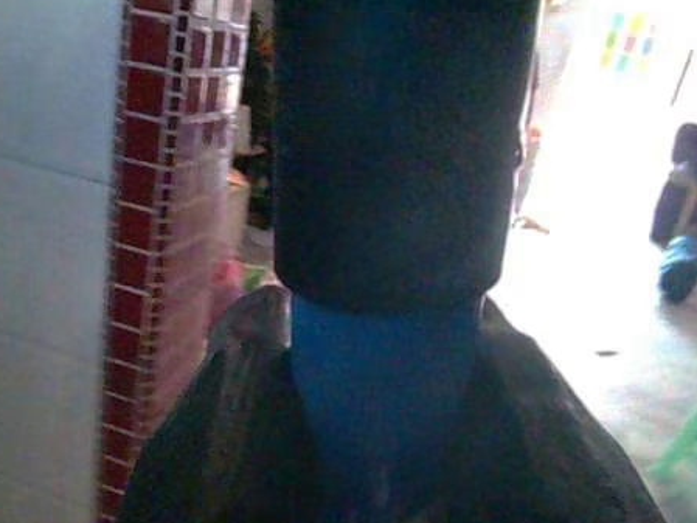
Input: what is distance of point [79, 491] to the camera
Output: around 82.2 cm
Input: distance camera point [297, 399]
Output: around 6.9 cm
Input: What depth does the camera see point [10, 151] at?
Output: around 67.9 cm
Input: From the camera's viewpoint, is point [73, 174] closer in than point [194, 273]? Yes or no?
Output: yes
